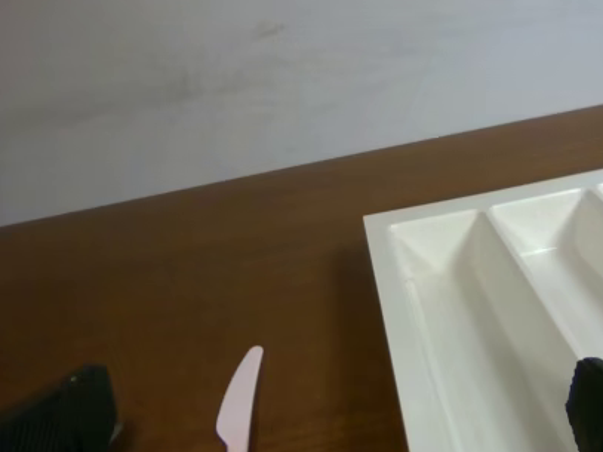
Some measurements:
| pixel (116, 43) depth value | 565 millimeters. |
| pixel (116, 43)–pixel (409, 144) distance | 367 millimeters. |
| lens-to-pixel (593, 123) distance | 541 millimeters. |
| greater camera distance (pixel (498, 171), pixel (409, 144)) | Pixel (409, 144). |
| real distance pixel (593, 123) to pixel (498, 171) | 158 millimeters. |
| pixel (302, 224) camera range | 498 millimeters. |
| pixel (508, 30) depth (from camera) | 543 millimeters. |
